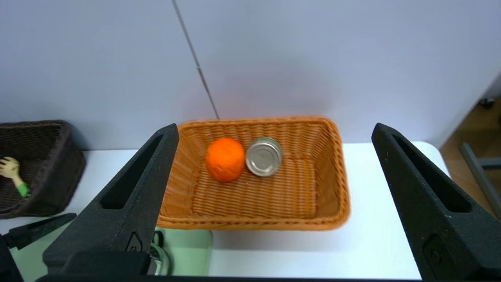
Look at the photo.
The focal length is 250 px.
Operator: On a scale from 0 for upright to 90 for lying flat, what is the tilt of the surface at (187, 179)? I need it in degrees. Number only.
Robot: 22
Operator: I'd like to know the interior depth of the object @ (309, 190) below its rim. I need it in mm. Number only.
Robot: 84
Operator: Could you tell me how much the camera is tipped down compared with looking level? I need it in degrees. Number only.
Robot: 51
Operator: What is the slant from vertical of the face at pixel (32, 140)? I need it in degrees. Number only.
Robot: 5
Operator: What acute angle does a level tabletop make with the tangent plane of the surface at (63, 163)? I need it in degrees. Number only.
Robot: 70
